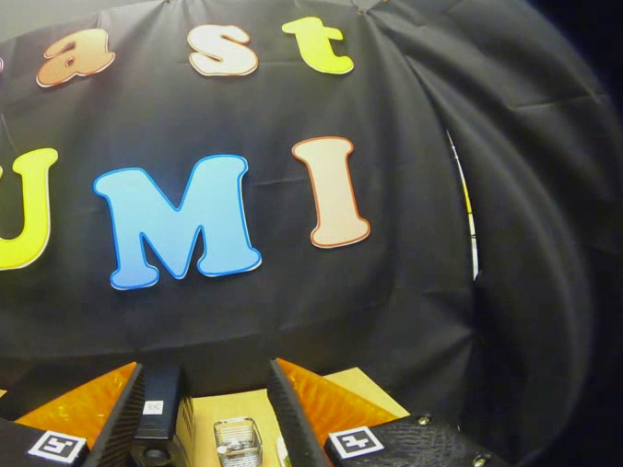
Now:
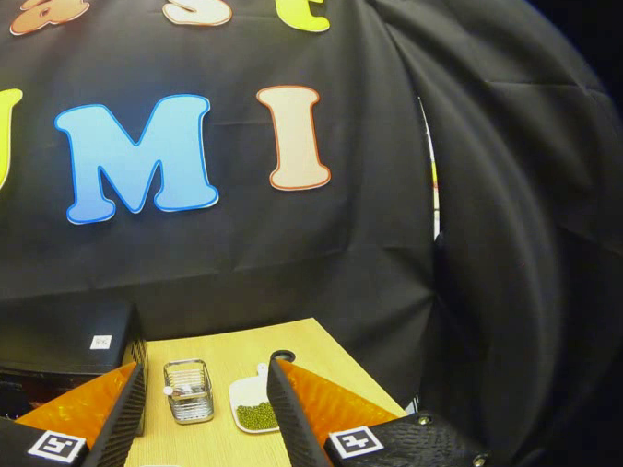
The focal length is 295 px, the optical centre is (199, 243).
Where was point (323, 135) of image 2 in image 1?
[360, 187]
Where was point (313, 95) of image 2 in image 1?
[347, 145]
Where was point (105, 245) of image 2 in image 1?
[150, 309]
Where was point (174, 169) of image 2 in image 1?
[216, 233]
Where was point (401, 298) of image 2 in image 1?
[442, 340]
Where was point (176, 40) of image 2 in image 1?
[207, 93]
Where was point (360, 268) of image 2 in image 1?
[402, 316]
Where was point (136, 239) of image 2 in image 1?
[181, 303]
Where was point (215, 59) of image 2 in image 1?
[247, 112]
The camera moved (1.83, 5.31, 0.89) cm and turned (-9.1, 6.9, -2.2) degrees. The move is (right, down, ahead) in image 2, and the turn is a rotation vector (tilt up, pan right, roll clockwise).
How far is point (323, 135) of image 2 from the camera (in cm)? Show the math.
In image 1: (360, 187)
Lens distortion: too large to triangulate
Depth: about 61.0 cm
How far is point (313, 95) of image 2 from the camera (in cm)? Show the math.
In image 1: (347, 145)
Lens distortion: too large to triangulate
Depth: about 58.5 cm
